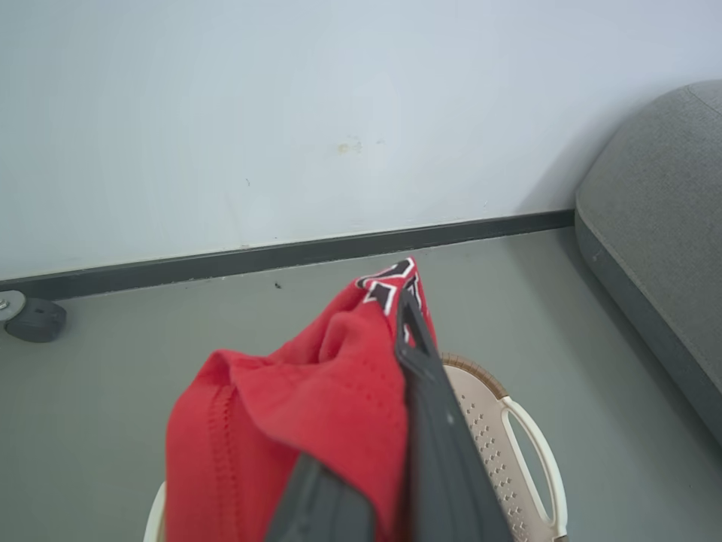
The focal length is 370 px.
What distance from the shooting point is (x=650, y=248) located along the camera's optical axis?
0.444 m

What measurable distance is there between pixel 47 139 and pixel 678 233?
702 mm

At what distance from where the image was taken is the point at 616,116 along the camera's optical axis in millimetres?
509

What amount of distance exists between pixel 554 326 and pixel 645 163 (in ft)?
0.854

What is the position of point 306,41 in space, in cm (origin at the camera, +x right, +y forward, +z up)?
(-5.2, 35.8, 22.1)

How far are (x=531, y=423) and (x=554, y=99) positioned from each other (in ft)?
1.355

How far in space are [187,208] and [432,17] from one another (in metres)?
0.354

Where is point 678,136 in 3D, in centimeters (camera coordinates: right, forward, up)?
(38.5, 40.6, 16.5)

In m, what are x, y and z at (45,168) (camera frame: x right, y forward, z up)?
(-0.327, 0.388, 0.106)

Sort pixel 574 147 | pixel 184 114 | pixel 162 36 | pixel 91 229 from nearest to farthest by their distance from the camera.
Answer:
pixel 162 36
pixel 184 114
pixel 91 229
pixel 574 147

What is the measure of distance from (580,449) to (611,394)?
10.3cm

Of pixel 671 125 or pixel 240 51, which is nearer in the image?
pixel 240 51

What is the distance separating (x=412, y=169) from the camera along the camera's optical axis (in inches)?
19.87

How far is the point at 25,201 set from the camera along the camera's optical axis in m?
0.407

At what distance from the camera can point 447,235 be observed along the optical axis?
622mm

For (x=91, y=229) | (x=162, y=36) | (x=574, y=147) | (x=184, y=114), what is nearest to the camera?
(x=162, y=36)

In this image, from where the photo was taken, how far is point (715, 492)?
0.401 metres

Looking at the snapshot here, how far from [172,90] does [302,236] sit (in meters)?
0.244

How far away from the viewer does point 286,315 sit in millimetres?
526

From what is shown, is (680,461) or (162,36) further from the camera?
(680,461)

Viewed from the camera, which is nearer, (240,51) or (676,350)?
(240,51)

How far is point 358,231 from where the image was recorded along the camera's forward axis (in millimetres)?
570

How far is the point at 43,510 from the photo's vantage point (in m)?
0.363
